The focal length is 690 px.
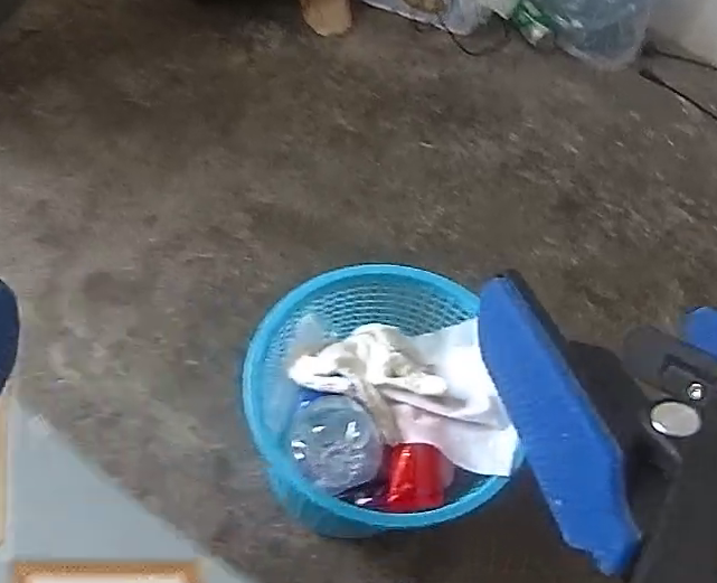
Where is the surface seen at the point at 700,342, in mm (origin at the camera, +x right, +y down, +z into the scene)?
(140, 29, 260)

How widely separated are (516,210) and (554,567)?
0.52m

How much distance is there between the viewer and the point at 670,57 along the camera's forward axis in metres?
1.37

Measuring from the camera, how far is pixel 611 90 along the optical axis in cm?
124.2

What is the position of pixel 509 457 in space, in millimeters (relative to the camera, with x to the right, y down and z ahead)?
(127, 142, 558)

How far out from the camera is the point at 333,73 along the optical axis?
3.646 feet

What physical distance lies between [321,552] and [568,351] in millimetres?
637

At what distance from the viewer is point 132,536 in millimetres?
227

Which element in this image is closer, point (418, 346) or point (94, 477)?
point (94, 477)

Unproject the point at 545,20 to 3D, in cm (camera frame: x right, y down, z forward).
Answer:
(38.3, -50.9, 124.7)

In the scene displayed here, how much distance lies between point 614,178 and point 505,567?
2.193 feet

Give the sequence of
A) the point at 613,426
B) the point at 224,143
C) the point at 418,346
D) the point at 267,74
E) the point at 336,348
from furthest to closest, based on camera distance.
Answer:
the point at 267,74 > the point at 224,143 > the point at 418,346 > the point at 336,348 > the point at 613,426

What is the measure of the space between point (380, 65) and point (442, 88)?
11.6 centimetres

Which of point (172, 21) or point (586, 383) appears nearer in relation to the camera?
point (586, 383)

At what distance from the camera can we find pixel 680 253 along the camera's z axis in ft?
3.35

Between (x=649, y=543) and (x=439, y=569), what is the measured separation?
2.226 feet

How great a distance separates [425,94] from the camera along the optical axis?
1.12 meters

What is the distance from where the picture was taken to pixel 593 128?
1.16m

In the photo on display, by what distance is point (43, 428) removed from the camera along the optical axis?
0.24 metres

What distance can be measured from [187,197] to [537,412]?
2.791 feet

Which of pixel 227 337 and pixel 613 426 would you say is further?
pixel 227 337

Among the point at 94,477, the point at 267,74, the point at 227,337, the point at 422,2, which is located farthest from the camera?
the point at 422,2

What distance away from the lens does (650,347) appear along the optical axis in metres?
0.23
